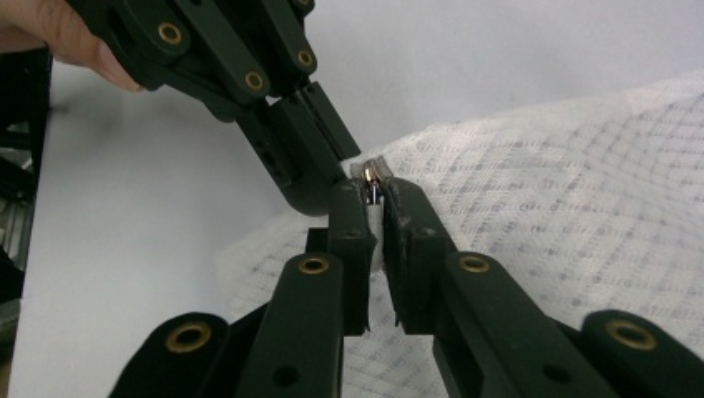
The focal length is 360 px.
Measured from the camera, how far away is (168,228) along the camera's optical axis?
0.575ft

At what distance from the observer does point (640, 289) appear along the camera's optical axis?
0.12 metres

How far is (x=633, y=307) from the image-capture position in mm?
115

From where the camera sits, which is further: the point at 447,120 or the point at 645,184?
the point at 447,120

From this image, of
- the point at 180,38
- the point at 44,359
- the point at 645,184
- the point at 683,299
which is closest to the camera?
the point at 180,38

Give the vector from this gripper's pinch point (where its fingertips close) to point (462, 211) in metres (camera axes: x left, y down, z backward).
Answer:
(-0.036, -0.001, -0.032)

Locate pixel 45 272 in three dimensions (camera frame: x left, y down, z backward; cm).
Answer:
(15.2, 3.7, -17.7)

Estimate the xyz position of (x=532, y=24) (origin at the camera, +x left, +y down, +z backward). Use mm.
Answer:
(-96, -93, -191)

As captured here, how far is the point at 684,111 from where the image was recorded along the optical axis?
147mm

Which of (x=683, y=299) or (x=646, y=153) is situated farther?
(x=646, y=153)

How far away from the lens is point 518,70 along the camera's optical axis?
0.18 metres

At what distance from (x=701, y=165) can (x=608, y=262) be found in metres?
0.06

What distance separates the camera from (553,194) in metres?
0.14

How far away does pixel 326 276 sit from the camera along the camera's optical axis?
0.219 feet

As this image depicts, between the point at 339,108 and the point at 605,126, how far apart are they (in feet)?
0.40

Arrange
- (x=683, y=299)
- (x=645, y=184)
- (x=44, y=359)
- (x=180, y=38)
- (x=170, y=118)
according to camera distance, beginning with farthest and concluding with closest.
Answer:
(x=170, y=118)
(x=44, y=359)
(x=645, y=184)
(x=683, y=299)
(x=180, y=38)

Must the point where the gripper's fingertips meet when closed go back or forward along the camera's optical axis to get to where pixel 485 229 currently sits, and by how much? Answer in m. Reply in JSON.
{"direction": "forward", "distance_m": 0.027}

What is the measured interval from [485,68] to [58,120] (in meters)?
0.26

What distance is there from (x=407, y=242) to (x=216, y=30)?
74 mm

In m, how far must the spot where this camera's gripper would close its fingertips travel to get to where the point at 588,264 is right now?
0.08

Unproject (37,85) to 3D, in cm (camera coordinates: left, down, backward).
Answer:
(20.1, -7.3, -23.0)

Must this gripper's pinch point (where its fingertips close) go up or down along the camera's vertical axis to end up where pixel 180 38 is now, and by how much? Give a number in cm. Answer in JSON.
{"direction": "up", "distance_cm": 4.6}

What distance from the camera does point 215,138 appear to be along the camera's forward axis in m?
0.20

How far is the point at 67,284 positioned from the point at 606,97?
0.869ft

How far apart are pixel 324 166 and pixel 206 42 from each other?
47 mm

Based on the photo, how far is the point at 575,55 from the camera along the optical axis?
17.5cm

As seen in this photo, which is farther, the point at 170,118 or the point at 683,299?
the point at 170,118
